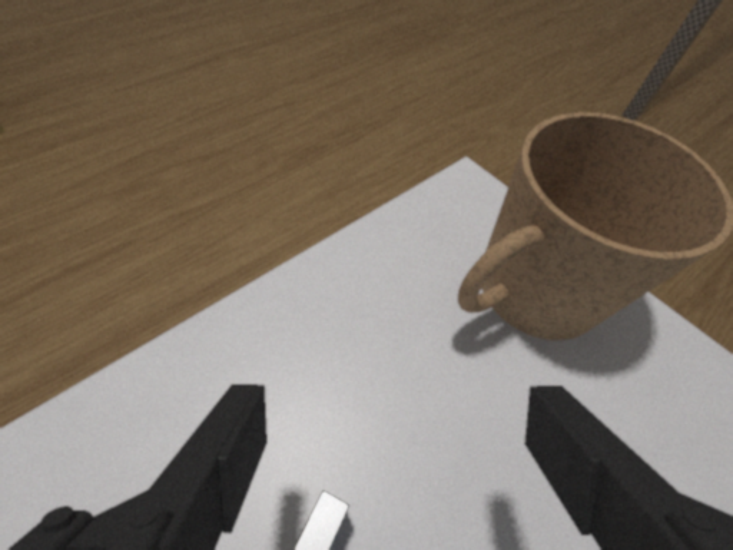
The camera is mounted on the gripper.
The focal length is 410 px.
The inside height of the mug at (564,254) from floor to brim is 9 cm.
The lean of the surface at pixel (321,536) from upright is 90 degrees.
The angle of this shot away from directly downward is 34 degrees.
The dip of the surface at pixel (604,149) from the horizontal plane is 85 degrees.
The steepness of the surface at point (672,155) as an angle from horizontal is 85 degrees.
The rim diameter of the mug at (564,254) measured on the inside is 9 cm.
